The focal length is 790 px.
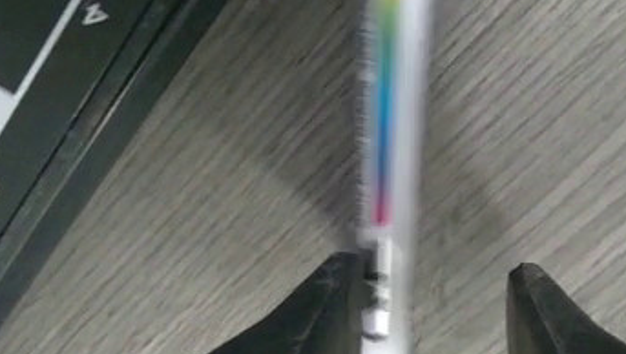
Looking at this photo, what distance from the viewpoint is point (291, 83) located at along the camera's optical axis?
0.137 metres

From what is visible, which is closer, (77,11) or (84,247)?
(77,11)

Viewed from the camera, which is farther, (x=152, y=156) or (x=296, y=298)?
(x=152, y=156)

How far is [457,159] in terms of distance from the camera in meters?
0.143

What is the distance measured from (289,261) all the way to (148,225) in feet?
0.088

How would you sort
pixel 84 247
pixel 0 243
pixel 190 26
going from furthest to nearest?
pixel 84 247
pixel 0 243
pixel 190 26

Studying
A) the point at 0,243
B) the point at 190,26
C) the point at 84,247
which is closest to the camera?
the point at 190,26

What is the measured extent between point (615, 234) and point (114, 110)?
0.095 metres

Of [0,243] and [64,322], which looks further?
[64,322]

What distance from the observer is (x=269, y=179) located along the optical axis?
0.148 meters

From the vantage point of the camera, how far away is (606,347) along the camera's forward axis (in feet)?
0.312

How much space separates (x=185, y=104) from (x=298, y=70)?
0.021 m

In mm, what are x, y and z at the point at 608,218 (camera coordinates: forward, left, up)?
(147, -58, -8)

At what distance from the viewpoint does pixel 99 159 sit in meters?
0.126

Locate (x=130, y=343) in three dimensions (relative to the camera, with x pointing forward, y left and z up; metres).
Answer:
(0.170, 0.037, -0.034)

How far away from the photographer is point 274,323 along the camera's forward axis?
0.111 m

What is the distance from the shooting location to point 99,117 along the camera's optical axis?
0.121 meters

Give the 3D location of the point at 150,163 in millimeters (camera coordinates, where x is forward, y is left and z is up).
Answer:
(148, 28, 2)

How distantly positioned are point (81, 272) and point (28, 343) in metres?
0.023

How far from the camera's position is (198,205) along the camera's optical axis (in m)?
0.152

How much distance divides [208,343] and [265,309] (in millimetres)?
15

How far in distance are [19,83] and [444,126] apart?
67 mm

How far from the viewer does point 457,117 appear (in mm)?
139
